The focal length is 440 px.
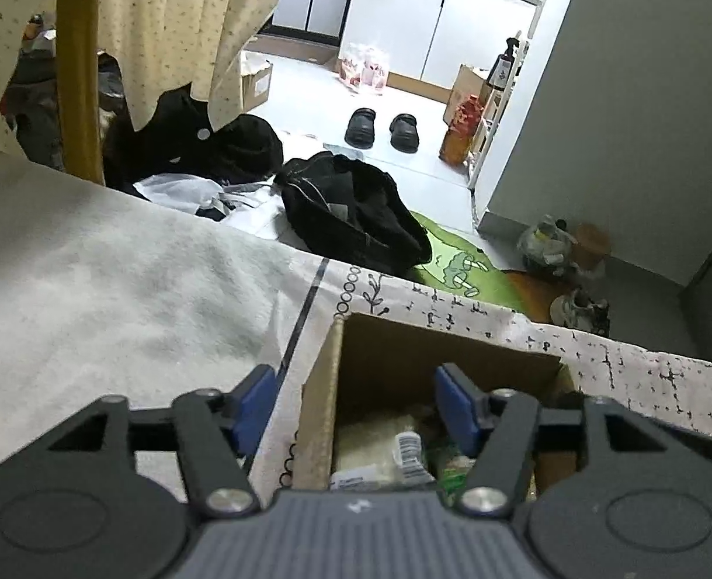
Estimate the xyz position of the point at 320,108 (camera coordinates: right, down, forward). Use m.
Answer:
(-0.162, -0.812, 1.837)

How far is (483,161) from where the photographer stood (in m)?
1.48

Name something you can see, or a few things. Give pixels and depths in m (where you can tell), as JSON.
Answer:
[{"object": "cardboard box", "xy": [319, 407]}, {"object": "barcode", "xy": [410, 449], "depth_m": 0.222}]

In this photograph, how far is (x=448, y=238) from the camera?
1.30 m

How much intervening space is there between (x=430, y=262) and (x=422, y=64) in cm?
151.0

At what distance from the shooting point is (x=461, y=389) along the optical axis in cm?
11.6

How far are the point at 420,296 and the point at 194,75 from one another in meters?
0.70

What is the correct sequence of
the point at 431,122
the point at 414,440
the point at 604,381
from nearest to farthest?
the point at 414,440 < the point at 604,381 < the point at 431,122

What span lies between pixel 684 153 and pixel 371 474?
4.680 feet

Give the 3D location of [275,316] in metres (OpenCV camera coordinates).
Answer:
(-0.066, 0.022, 0.353)

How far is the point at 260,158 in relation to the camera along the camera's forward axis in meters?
1.25

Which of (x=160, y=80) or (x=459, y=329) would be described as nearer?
(x=459, y=329)

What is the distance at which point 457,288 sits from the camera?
1.14 m

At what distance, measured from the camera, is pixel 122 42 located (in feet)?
2.51

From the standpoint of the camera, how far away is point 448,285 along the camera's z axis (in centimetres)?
114.5

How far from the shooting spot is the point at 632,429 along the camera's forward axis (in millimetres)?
79

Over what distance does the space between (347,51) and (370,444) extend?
7.564 feet

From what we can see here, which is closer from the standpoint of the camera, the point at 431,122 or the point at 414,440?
the point at 414,440
